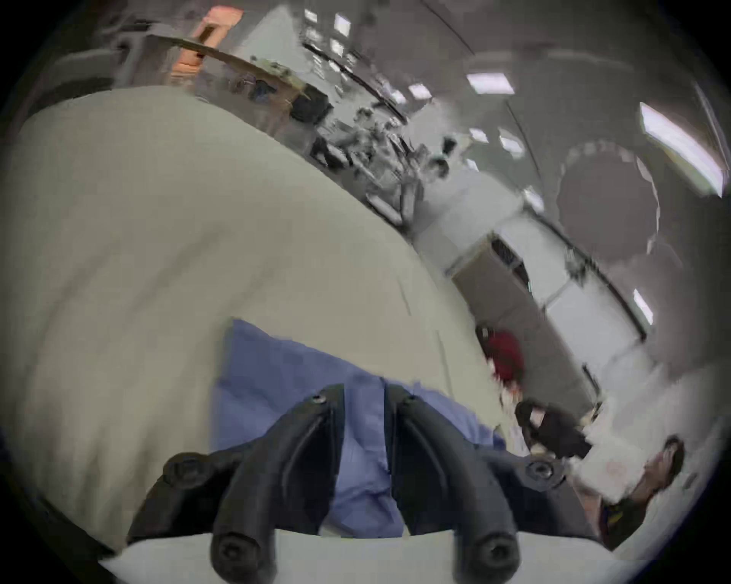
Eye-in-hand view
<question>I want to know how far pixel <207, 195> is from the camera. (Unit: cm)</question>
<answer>I'd estimate 26 centimetres.</answer>
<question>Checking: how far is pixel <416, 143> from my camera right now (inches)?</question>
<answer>189 inches, roughly.</answer>
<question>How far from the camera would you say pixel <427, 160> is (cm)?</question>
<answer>The camera is 223 centimetres from pixel <427, 160>.</answer>
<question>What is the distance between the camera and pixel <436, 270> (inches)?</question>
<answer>Close to 50 inches.</answer>
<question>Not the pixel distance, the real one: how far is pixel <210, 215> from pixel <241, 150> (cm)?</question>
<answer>I'd say 38 centimetres.</answer>
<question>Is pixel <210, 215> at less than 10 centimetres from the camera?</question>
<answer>No.</answer>
